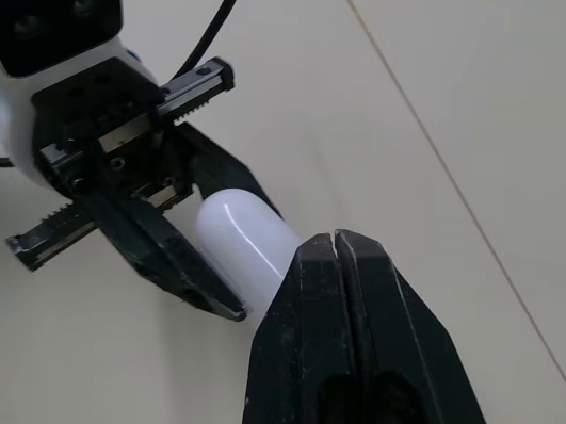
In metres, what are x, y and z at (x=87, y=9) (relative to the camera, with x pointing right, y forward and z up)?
(-0.060, 0.129, 0.063)

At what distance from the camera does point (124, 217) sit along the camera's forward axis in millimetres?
138

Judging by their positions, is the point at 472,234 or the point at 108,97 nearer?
the point at 108,97

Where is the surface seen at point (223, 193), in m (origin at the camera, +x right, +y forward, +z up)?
(-0.018, 0.127, 0.006)

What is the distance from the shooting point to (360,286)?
0.227ft

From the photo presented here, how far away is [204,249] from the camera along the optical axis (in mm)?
125

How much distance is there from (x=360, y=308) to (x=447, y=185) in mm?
263

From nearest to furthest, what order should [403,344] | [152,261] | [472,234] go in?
[403,344] < [152,261] < [472,234]

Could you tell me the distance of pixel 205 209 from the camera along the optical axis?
12.6cm

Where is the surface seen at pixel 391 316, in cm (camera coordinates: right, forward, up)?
(1.7, 6.5, -1.7)

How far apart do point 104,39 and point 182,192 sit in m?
0.063

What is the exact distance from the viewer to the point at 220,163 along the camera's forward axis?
150 millimetres

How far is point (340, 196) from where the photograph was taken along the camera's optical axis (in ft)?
0.967

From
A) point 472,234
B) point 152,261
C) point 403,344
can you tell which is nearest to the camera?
point 403,344

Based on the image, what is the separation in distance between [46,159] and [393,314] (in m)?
0.137

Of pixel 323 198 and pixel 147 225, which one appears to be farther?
pixel 323 198

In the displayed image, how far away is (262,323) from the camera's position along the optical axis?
0.221 ft

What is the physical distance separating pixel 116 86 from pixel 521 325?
255 millimetres

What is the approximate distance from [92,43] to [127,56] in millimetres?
19

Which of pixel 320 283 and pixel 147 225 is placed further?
pixel 147 225

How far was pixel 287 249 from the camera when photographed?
114mm

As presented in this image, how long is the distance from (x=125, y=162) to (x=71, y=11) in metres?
0.053

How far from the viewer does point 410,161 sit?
0.310m
